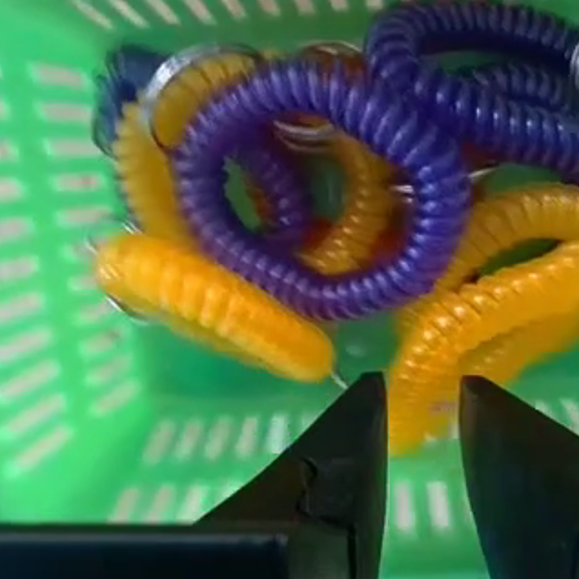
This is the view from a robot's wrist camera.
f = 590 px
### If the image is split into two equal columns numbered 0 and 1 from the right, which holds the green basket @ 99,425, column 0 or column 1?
column 1

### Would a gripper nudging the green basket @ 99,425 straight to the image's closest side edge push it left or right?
left

